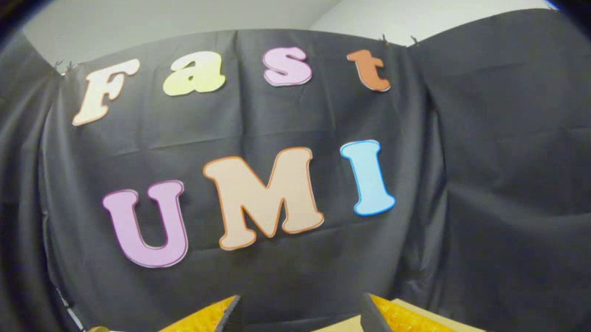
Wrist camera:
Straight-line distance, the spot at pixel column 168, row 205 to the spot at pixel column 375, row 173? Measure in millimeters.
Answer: About 690 mm.
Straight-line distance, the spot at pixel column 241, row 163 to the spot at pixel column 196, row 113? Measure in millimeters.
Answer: About 244 mm.
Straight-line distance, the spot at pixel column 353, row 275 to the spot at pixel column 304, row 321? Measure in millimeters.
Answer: About 238 mm.
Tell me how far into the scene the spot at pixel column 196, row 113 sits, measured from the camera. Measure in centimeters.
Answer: Roughly 71.6 cm from the viewpoint.
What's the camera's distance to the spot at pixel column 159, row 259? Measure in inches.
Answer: It's roughly 22.3 in from the lens.
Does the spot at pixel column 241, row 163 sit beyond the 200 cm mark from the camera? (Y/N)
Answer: N
